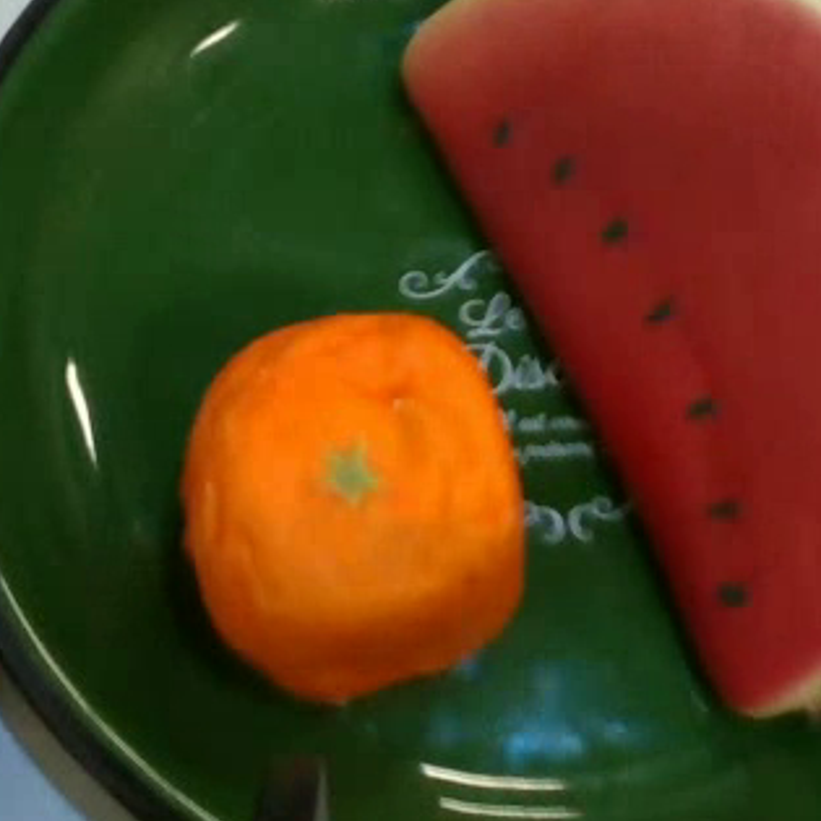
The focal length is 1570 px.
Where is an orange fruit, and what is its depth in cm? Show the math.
Position in the image: (353, 491)
Edge pixels: (298, 323), (403, 678)
Size in the image = sqrt((403 - 298)**2 + (678 - 323)**2) = 370 px
True size ~ 6.3 cm
Depth = focal length * true size / size in the image = 1570 * 6.3 / 370 = 26.7 cm
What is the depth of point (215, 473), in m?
0.25
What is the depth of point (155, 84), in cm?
30.9
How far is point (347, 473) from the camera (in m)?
0.25
